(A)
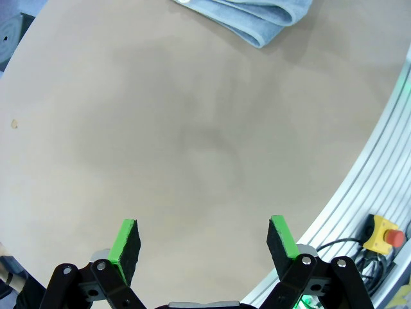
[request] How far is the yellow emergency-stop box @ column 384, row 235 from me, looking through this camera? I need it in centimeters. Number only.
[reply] 38.7
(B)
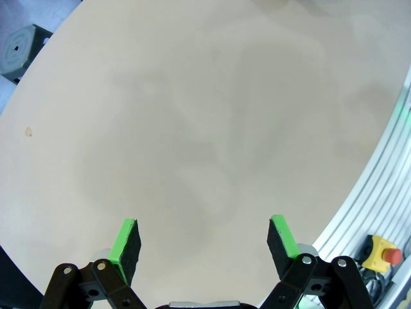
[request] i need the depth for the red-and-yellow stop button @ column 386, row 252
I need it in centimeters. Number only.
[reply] 38.4
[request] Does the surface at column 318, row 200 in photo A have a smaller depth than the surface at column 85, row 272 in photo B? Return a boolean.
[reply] false
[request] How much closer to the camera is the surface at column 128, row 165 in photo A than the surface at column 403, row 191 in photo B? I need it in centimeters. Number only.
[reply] 14.2
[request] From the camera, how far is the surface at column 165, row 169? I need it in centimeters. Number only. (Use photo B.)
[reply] 32.9
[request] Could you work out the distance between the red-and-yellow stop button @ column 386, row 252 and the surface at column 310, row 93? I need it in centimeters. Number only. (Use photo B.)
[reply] 40.6
